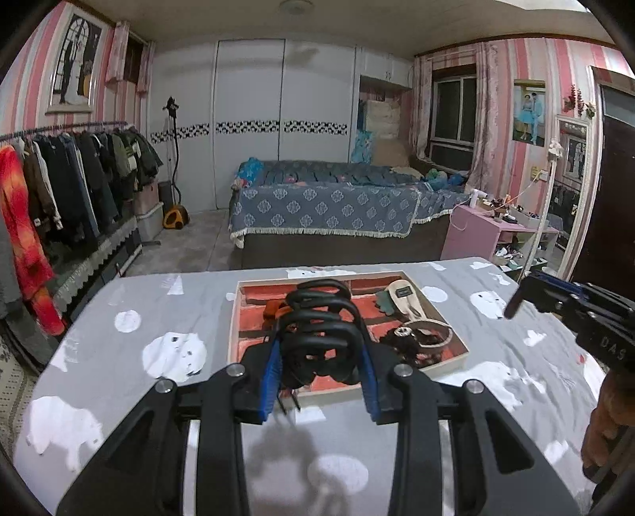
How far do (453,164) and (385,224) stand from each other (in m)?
1.968

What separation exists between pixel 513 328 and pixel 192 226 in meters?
3.115

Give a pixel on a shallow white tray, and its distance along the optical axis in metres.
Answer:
(233, 317), 0.344 metres

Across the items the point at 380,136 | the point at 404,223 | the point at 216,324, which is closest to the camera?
the point at 216,324

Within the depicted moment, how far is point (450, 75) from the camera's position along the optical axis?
226.2 cm

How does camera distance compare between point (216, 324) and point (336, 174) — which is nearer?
point (216, 324)

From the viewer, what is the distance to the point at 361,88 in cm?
302.7

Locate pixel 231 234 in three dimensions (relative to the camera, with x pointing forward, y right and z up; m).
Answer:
(1.422, -0.529, 0.160)

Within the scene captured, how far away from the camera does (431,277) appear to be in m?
0.525

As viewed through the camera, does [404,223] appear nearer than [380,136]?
Yes

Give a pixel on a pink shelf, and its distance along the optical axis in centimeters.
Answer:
[476, 234], 155.5 centimeters

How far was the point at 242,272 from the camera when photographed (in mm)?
513

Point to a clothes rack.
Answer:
(79, 178)

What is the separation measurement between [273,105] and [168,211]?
1.960 m

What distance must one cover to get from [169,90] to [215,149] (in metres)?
1.198

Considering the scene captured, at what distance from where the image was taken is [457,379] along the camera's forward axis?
281 mm

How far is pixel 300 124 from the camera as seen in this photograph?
2.990m

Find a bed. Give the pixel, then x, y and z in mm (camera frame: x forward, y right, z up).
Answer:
(329, 206), at (1521, 71, 339)

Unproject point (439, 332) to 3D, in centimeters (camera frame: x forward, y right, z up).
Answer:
(32.5, 18.3, -10.8)

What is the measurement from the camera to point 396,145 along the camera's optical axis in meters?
3.343

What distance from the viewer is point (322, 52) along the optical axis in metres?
2.494
